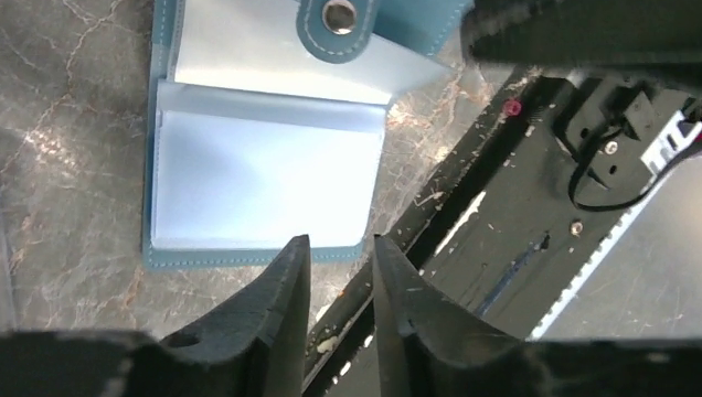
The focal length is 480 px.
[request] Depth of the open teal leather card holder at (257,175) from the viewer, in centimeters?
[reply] 19.8 cm.
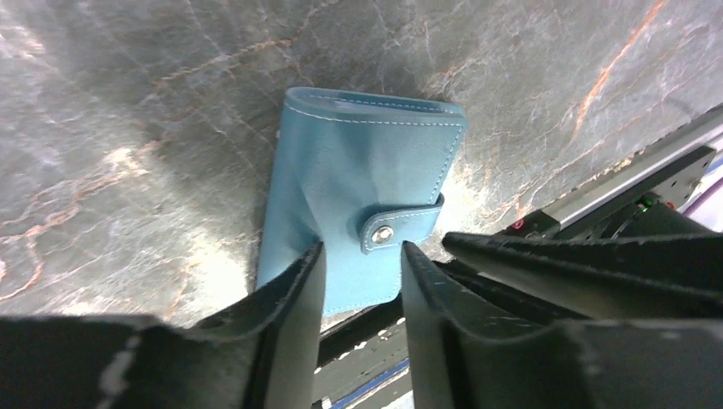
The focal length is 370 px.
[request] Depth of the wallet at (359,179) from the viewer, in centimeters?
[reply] 13.4 cm.
